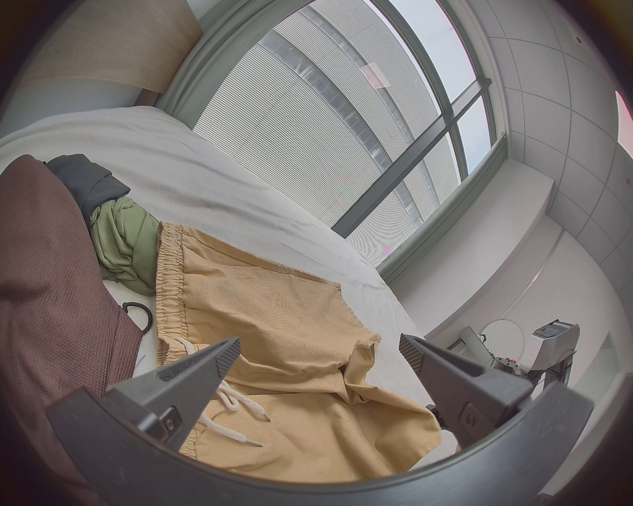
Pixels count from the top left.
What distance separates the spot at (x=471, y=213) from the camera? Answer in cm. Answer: 168.1 centimetres
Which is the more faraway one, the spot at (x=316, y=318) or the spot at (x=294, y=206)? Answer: the spot at (x=294, y=206)
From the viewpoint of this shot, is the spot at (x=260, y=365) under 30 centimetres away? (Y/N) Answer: Y
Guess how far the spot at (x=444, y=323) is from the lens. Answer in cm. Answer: 158.3 centimetres
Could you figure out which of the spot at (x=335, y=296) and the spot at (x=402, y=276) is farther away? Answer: the spot at (x=402, y=276)
